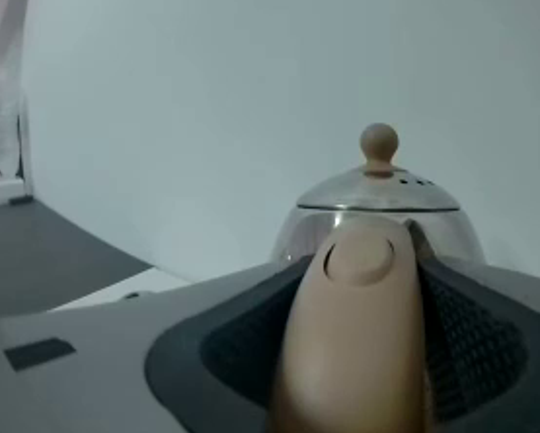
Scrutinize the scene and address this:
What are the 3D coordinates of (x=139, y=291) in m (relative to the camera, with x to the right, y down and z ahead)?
(-0.219, 0.132, 0.525)

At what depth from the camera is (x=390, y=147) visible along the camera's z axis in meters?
0.134

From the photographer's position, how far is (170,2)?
1.393 feet

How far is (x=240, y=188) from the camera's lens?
1.335 ft

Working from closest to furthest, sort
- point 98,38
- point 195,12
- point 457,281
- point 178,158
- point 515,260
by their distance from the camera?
point 457,281, point 515,260, point 195,12, point 178,158, point 98,38

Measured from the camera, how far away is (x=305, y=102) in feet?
1.014

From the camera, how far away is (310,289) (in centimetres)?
10.0

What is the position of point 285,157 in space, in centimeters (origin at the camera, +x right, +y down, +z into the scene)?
(1.7, -6.8, 34.6)

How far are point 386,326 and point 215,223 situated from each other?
0.390 m

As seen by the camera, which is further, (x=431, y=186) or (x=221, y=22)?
(x=221, y=22)

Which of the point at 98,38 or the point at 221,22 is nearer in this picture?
the point at 221,22

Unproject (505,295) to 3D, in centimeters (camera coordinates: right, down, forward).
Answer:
(6.3, 2.8, 6.9)

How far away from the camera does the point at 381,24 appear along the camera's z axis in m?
0.227

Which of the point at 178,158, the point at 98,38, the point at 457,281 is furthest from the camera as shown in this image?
the point at 98,38

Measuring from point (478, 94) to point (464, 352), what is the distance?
8.71 inches

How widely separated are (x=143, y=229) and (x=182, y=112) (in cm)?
26.6

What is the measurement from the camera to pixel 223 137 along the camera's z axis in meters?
0.405

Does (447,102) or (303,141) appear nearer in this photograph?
(447,102)

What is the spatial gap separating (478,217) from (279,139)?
0.233 meters

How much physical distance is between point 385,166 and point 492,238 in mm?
175

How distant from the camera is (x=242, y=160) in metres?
0.392

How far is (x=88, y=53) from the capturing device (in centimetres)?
67.2

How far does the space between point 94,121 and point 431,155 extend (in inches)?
29.52
